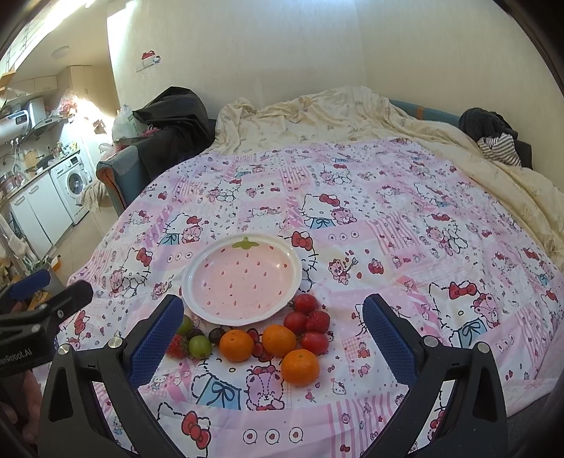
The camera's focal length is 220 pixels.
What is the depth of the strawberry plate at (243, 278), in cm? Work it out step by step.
True size ≈ 19.8 cm
Edge pixels: (182, 294), (301, 263)
Size in the image = √((301 − 182)² + (294 − 263)²) = 123 px
Depth = focal length × true size / size in the image = 220 × 19.8 / 123 = 35.4 cm
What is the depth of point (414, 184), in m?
0.508
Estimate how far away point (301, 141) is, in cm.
97.9
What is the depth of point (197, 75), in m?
1.223
